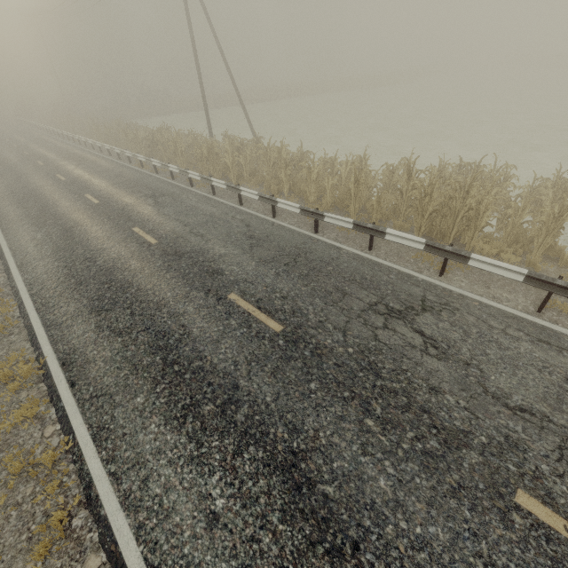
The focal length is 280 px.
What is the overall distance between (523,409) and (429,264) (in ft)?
13.9

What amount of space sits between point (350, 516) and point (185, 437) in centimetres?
254

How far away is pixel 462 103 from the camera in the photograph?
3084 cm

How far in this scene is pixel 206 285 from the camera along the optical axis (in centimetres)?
727

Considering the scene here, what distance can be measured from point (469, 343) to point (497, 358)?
47 centimetres

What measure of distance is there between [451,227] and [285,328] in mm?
5791

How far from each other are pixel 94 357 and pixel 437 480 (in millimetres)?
6305

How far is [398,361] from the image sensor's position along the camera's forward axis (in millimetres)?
5059

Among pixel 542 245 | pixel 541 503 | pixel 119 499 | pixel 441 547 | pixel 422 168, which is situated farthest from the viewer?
pixel 422 168

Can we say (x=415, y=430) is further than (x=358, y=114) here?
No

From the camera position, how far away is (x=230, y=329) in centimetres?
599

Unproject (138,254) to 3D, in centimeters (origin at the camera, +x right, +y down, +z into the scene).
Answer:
(-450, -92, 881)

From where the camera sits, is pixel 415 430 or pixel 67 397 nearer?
pixel 415 430

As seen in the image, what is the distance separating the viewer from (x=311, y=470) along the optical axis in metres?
3.85

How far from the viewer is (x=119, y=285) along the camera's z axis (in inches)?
300

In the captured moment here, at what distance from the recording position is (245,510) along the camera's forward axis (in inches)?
141

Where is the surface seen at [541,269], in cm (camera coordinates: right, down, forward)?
(650, -37, 716)

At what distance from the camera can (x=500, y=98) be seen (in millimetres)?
31406

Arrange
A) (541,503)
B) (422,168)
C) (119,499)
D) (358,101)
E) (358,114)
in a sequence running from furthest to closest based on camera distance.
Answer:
(358,101) → (358,114) → (422,168) → (119,499) → (541,503)

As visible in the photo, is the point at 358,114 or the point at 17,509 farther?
the point at 358,114
